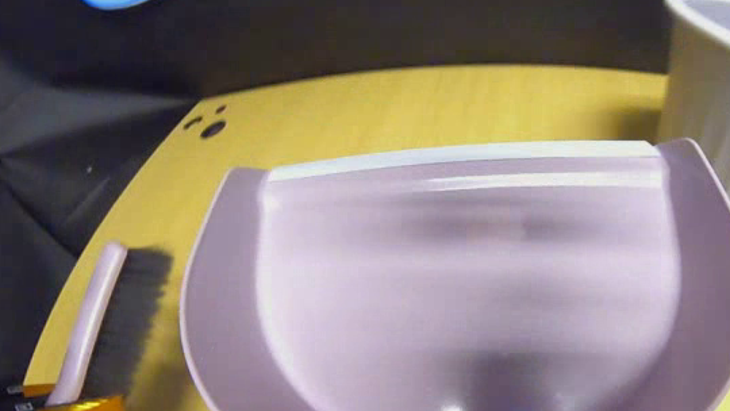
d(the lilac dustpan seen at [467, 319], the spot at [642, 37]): 583 mm
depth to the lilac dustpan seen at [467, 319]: 146 mm
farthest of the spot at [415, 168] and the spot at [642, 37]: the spot at [642, 37]
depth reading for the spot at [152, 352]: 450 mm
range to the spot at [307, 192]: 187 mm
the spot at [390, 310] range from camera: 156 mm
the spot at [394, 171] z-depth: 174 mm
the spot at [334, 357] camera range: 153 mm
